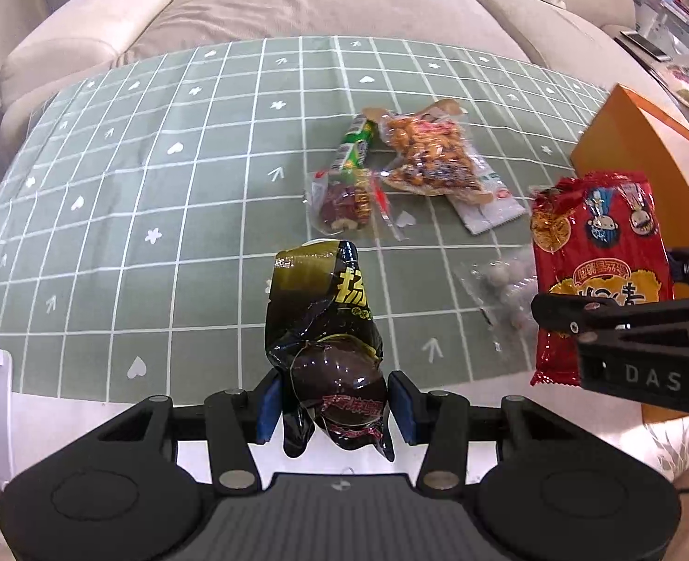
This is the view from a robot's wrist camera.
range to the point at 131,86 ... 32.7 cm
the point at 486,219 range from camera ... 25.8 cm
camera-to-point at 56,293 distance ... 20.5 cm
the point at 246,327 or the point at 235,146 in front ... The point at 246,327
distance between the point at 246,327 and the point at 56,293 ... 16.8 cm
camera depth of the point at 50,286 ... 20.7 cm
